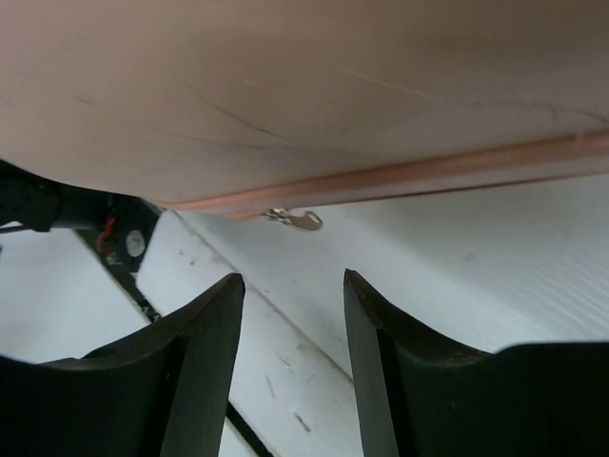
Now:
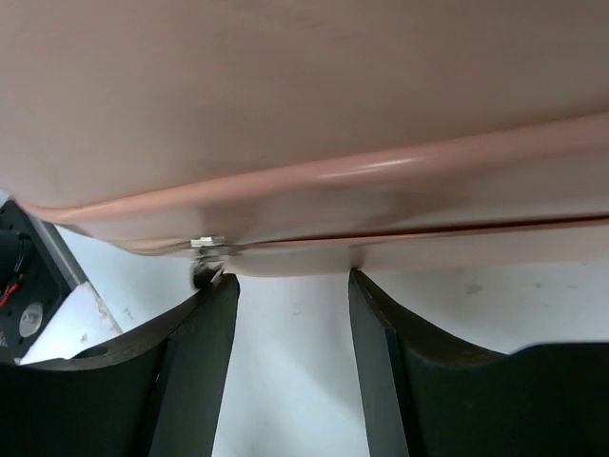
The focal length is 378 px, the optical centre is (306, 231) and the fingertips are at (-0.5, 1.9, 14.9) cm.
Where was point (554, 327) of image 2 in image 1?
[560, 209]
